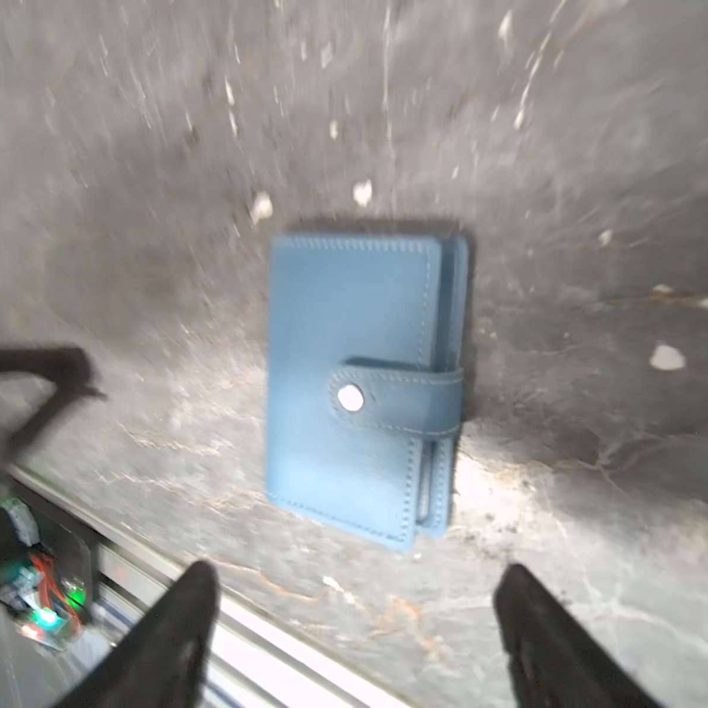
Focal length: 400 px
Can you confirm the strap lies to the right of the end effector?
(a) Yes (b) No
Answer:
a
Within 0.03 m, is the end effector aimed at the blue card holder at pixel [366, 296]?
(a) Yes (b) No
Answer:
b
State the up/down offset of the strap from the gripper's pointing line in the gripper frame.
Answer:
0.013 m up
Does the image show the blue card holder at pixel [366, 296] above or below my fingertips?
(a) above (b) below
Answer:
a
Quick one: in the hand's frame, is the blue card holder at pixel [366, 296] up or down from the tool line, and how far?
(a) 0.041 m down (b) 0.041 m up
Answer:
b
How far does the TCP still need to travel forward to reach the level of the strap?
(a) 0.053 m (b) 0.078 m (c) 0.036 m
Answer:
a
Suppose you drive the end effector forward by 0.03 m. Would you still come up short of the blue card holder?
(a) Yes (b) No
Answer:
a
